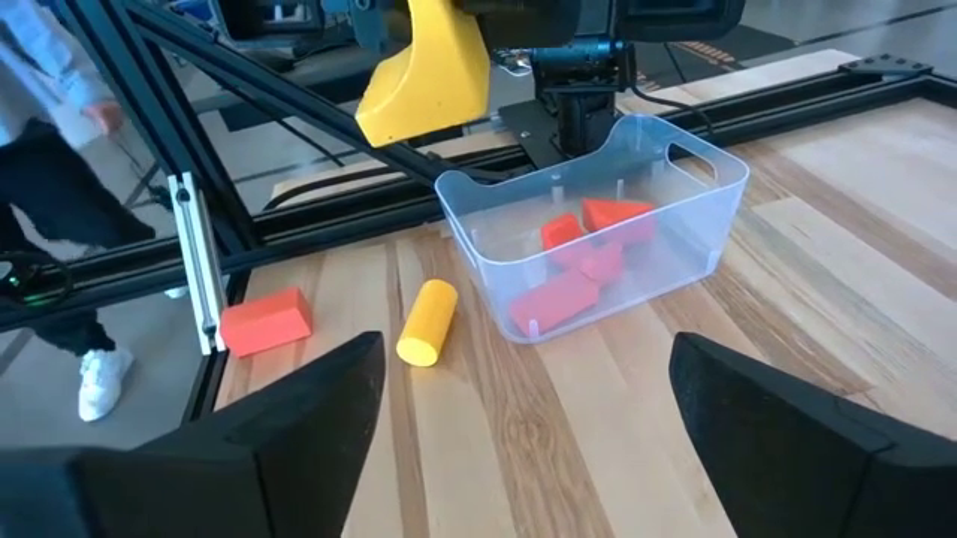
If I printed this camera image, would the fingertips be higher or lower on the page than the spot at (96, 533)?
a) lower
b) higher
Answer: b)
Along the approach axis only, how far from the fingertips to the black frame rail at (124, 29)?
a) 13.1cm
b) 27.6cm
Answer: b)
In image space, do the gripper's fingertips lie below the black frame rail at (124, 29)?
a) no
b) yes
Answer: b)
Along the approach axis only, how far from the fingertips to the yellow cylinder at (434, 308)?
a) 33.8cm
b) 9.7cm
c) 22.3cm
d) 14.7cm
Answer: c)
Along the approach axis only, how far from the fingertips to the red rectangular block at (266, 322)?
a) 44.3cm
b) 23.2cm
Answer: b)
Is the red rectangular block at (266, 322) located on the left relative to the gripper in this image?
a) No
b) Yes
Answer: b)
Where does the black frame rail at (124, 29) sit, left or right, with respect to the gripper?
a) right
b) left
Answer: b)
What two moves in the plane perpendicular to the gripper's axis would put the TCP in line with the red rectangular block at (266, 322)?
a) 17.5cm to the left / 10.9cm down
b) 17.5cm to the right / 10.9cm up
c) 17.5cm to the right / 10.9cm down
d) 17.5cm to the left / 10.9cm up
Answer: a)
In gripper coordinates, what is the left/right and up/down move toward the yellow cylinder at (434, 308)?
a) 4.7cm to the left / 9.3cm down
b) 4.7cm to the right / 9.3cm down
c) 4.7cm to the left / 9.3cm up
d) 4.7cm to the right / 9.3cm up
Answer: a)
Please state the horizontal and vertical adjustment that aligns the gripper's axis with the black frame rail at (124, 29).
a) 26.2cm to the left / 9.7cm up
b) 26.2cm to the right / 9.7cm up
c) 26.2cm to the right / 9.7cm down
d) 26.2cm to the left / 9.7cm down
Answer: a)
